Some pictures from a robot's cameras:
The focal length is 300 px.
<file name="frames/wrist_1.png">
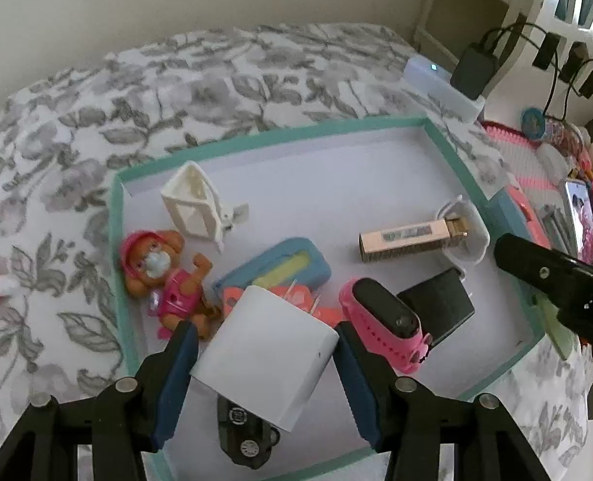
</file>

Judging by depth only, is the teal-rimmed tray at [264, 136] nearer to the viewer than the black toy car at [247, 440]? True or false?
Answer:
False
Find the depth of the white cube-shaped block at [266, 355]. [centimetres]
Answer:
9.4 centimetres
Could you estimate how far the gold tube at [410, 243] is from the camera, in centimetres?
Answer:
18.9 centimetres
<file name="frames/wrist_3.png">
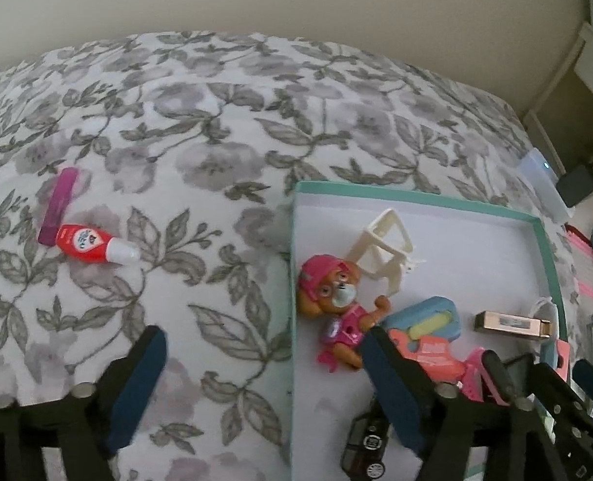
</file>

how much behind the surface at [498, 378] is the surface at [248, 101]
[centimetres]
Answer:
13.2 centimetres
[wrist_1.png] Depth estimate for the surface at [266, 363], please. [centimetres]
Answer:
9.3 centimetres
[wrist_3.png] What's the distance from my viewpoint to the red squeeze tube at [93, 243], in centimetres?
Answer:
18.5 centimetres
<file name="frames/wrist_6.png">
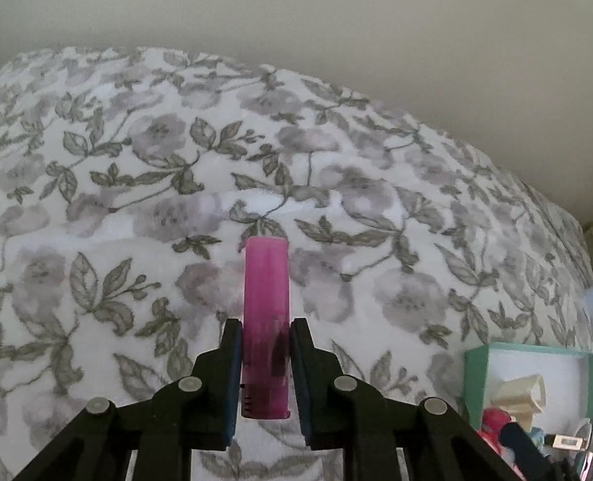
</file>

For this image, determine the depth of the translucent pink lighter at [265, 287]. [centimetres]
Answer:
12.2 centimetres
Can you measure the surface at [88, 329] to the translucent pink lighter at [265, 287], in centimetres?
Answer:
15.0 centimetres
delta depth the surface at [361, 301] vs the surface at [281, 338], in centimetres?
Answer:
11.4 centimetres
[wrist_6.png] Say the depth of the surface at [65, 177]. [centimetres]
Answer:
22.3 centimetres
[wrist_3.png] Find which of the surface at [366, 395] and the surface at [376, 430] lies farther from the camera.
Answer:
The surface at [366, 395]
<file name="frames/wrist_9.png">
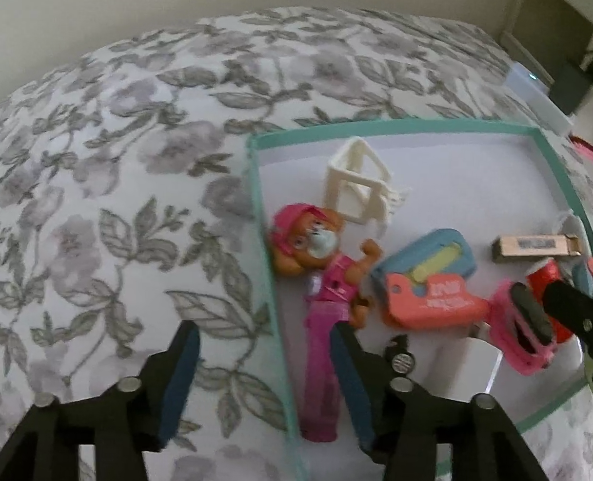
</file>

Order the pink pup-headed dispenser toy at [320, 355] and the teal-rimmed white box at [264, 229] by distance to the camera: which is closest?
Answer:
The pink pup-headed dispenser toy
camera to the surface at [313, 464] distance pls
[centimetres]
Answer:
13.8 centimetres
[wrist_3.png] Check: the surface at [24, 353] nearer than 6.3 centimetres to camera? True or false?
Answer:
False
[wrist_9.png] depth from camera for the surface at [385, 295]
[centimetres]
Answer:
16.2 centimetres
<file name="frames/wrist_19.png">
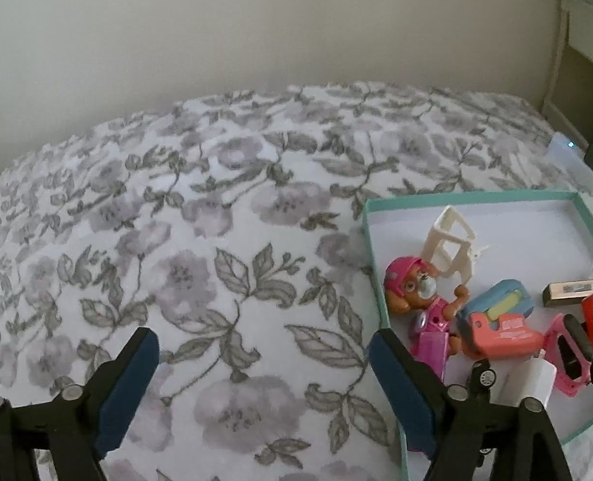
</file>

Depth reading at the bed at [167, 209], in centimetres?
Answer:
30.7 centimetres
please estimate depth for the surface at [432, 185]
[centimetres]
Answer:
29.4 centimetres
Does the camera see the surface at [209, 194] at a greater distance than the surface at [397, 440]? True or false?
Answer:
True
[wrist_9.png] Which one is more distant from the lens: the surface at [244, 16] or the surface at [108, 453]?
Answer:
The surface at [244, 16]
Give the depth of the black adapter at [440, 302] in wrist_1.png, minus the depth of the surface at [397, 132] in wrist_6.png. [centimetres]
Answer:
-18.1 centimetres
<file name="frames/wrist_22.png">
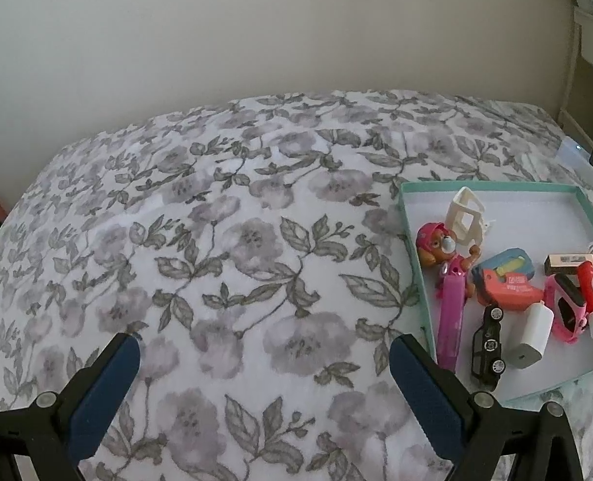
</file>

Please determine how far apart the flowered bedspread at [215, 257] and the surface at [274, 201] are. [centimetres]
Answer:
9.9 centimetres
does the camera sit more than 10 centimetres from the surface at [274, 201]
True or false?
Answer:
True
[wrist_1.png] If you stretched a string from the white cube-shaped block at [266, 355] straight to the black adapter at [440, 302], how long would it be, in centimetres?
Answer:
13.0 centimetres
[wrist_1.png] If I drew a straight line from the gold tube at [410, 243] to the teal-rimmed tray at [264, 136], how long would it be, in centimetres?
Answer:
13.5 centimetres
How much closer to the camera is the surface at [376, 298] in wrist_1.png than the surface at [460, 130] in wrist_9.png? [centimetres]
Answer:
6.2 centimetres
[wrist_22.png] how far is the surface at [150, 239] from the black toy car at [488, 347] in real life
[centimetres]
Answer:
37.9 centimetres
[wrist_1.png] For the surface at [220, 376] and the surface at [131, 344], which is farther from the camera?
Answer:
The surface at [131, 344]
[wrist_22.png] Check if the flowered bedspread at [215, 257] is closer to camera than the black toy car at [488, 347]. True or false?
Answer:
False
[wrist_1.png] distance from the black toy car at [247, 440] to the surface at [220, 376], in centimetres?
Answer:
7.1 centimetres
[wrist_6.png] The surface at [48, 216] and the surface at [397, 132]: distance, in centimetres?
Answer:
40.2 centimetres
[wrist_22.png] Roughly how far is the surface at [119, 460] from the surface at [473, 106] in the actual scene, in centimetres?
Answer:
72.3 centimetres
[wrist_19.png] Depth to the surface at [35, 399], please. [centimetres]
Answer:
17.3 centimetres
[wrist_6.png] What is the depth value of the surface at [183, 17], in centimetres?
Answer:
33.6 centimetres
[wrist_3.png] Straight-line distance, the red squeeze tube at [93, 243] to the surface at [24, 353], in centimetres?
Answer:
11.5 centimetres
